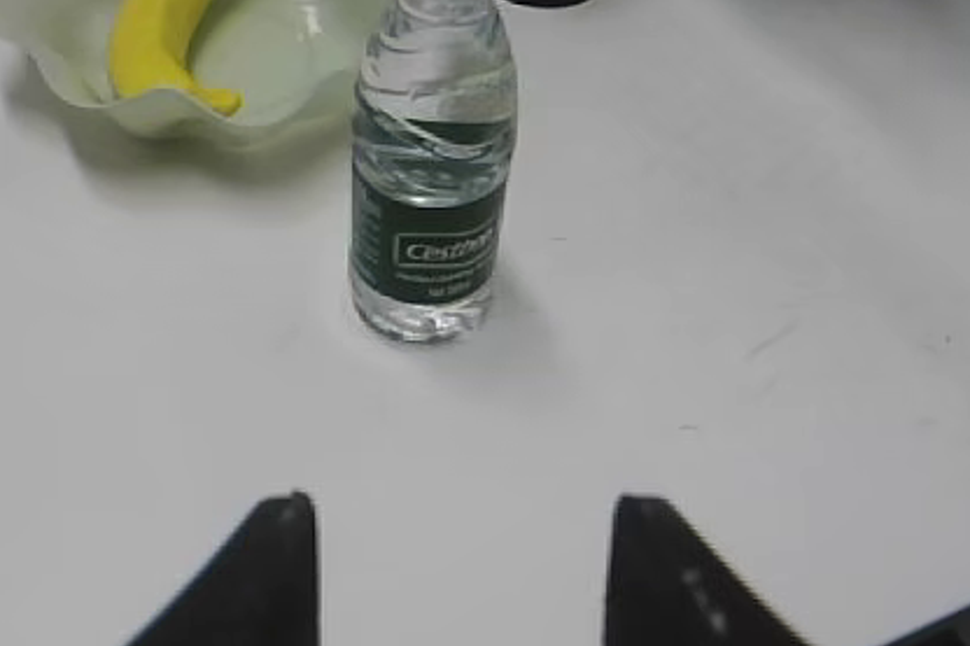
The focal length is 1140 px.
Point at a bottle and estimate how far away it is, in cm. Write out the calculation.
Pixel: (439, 89)
Endpoints: (356, 115), (514, 126)
Apparent size = √((514 - 356)² + (126 - 115)²) = 158 px
Actual size ≈ 5.4 cm
Depth = focal length · actual size / apparent size = 1140 · 5.4 / 158 = 39.0 cm
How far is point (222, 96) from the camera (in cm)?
50.1
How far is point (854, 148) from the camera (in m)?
0.560
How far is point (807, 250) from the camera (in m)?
0.509
